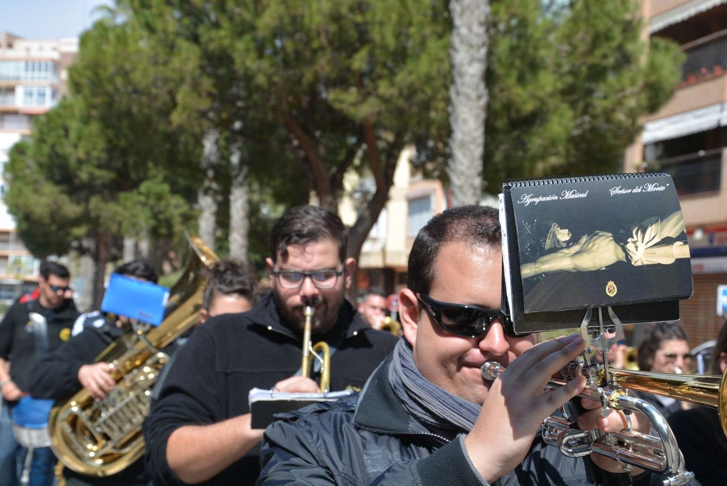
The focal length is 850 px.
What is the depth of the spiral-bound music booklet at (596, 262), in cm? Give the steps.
Opposite edges: (503, 253), (690, 253)
Physical size: about 32.6 cm
Size in pixels = 690 - 503 = 187 px
Depth = focal length * physical size / size in pixels = 850 * 32.6 / 187 = 148.2 cm
